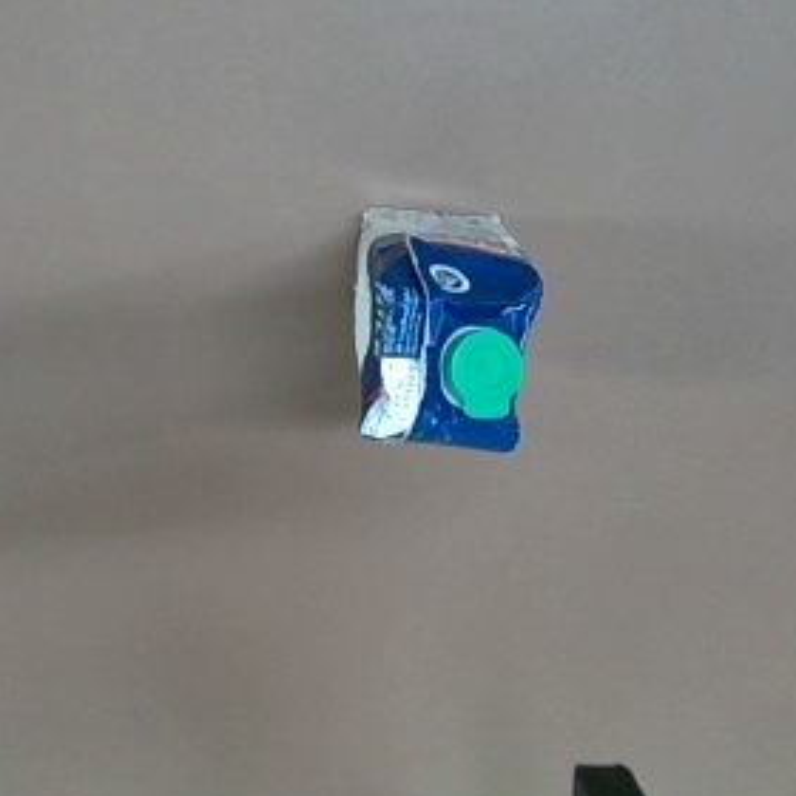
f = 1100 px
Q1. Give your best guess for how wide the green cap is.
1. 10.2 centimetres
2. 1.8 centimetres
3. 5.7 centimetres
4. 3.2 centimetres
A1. 4.

